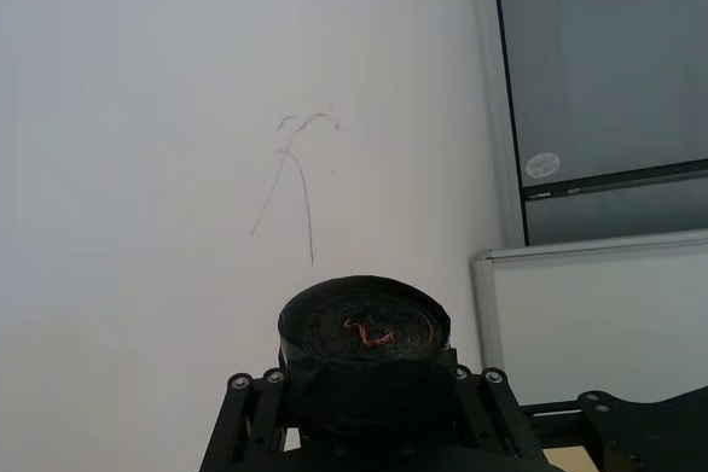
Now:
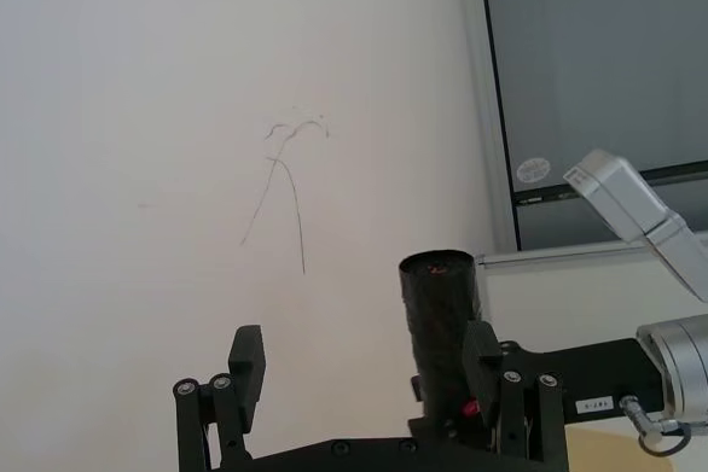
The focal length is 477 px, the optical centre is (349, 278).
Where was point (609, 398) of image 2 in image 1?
moved
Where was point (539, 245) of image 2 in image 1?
[548, 240]
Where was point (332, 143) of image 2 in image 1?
[341, 135]
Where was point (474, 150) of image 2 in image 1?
[483, 144]
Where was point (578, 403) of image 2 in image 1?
moved
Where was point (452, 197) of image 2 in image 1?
[460, 191]
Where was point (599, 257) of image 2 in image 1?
[607, 253]
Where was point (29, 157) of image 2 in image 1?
[50, 145]
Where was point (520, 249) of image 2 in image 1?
[528, 243]
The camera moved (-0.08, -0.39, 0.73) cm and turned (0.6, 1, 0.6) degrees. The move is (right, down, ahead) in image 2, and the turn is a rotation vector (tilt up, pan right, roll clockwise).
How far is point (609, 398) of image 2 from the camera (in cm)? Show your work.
In image 1: it moved, so can't triangulate
Depth by eye ≈ 26.7 cm
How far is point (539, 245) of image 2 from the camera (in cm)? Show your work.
In image 1: (548, 240)
Lens distortion: small
With the camera's turn undone = (548, 240) rotated by (-0.6, -1, -0.6) degrees = (538, 243)
Parallax in y = 243 - 245 = -2 px, too small to triangulate
Depth by eye ≈ 126.4 cm
